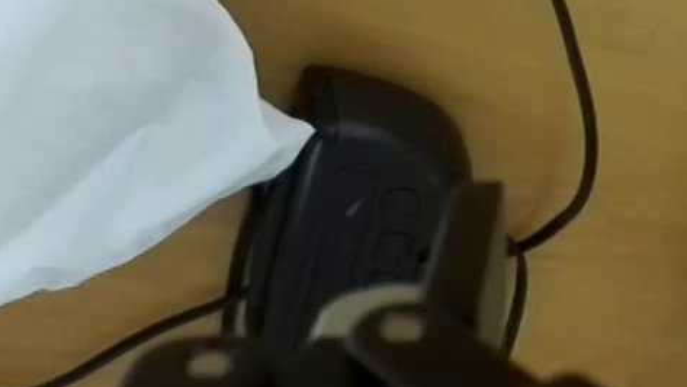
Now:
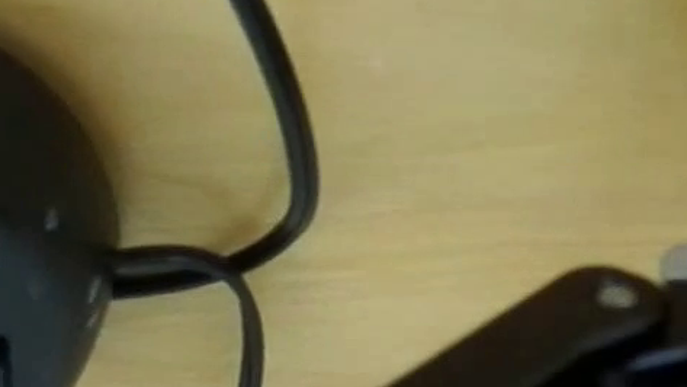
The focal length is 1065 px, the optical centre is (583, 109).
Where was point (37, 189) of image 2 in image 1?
[464, 178]
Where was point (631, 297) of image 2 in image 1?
on the gripper
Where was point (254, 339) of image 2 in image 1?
[521, 295]
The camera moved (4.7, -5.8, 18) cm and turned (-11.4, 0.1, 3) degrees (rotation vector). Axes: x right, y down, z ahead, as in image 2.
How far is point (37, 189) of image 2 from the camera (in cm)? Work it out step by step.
In image 1: (464, 178)
Lens distortion: small
With the camera's turn undone = (464, 178) rotated by (11.4, -0.1, -3) degrees = (460, -29)
Shift in x = 460 - 37 = 423 px
Pixels from centre = 460 - 583 = -123 px
Depth = (focal length * move right - pixels from centre * move ahead) / shift = (1065 * 4.7 - (-123) * 18) / 423 = (5005.5 - (-2214)) / 423 = 7219.5 / 423 = 17.1 cm
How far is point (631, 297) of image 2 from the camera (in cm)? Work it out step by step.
In image 1: it moves with the camera, so can't triangulate
Depth by eye ~ 11.9 cm
